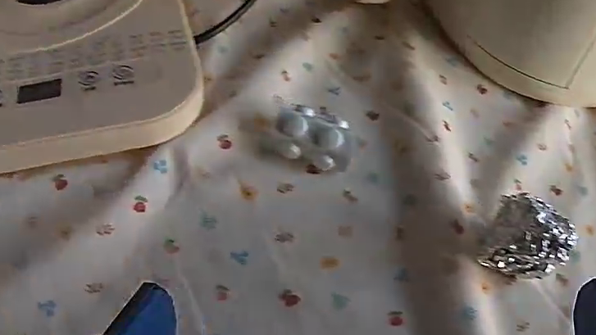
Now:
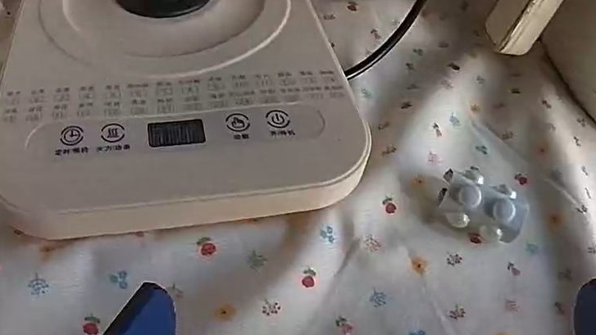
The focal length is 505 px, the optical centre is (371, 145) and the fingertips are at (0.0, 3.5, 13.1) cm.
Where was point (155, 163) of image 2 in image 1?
[21, 115]
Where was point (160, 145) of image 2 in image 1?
[26, 101]
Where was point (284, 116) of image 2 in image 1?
[128, 70]
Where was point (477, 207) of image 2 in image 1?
[303, 136]
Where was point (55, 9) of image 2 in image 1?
out of view
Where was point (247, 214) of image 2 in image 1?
[93, 151]
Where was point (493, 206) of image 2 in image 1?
[320, 135]
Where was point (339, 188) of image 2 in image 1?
[169, 124]
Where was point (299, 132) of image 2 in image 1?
[139, 81]
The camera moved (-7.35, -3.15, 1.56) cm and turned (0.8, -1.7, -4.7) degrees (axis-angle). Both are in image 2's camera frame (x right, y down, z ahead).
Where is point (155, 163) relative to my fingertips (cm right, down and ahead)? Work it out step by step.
In image 1: (21, 115)
Lens distortion: too large to triangulate
Depth ≈ 18.5 cm
Right of the camera ≈ -8.5 cm
Down from the camera ≈ 0.7 cm
From the fingertips = (right, down, depth) - fingertips = (-8.5, 0.7, 18.5) - (0.0, 3.5, 13.1) = (-8.5, -2.8, 5.4) cm
Would closing now pinch that exact spot? no
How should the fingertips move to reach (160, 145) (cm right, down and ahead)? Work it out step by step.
In image 1: (26, 101)
Lens distortion: too large to triangulate
Depth ≈ 19.2 cm
Right of the camera ≈ -8.6 cm
Down from the camera ≈ 0.0 cm
From the fingertips = (right, down, depth) - fingertips = (-8.6, 0.0, 19.2) - (0.0, 3.5, 13.1) = (-8.6, -3.5, 6.1) cm
Would closing now pinch that exact spot? no
